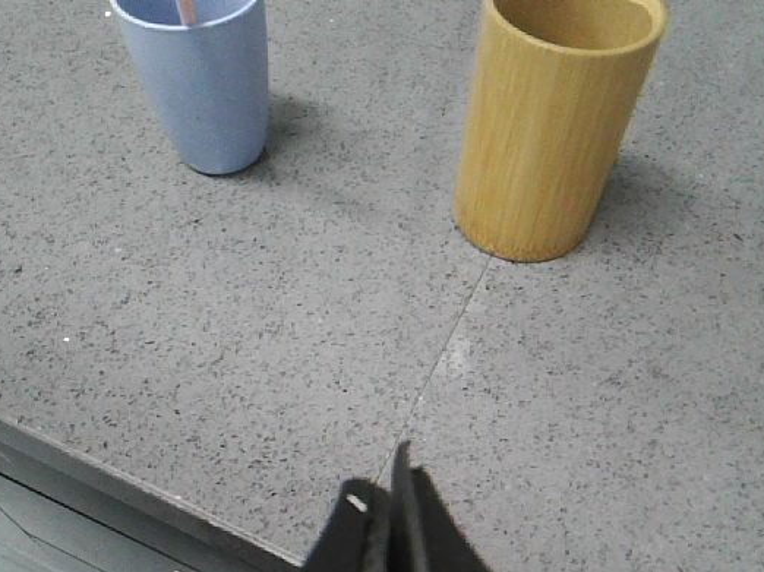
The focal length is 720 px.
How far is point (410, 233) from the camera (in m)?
0.420
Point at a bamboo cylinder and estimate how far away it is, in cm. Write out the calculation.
Location: (555, 123)
Endpoints: (468, 112), (622, 136)
Apparent span = √((622 − 468)² + (136 − 112)²) = 156 px
True span ≈ 7.5 cm
Distance = focal length × true span ÷ apparent span = 720 × 7.5 ÷ 156 = 34.6 cm
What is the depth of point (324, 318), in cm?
38.3
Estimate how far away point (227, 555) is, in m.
0.376
